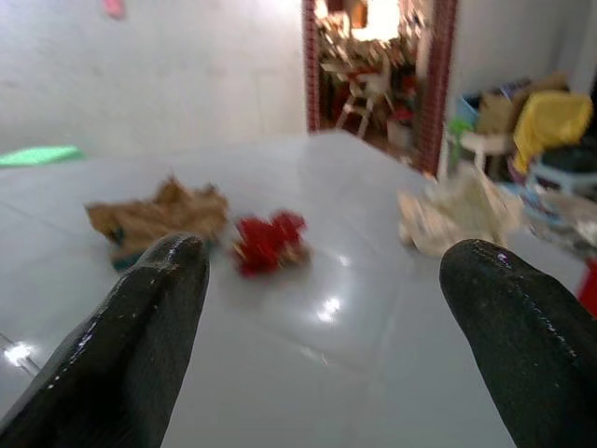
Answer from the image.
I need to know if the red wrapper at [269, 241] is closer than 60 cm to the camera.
yes

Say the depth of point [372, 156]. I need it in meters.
roughly 0.72 m

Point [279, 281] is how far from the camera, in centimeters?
roughly 33 cm

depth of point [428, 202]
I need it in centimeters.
roughly 40 cm

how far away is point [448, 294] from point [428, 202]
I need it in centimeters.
roughly 32 cm

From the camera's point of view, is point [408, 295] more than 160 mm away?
yes

